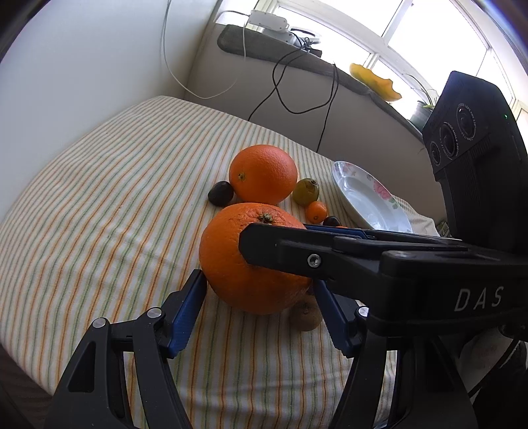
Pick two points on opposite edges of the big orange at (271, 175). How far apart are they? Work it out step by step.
True size ≈ 7.0 cm
Edge pixels: (229, 170), (297, 178)
Apparent size = √((297 − 229)² + (178 − 170)²) = 68 px
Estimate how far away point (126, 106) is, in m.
0.25
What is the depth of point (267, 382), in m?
0.10
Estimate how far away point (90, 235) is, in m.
0.12
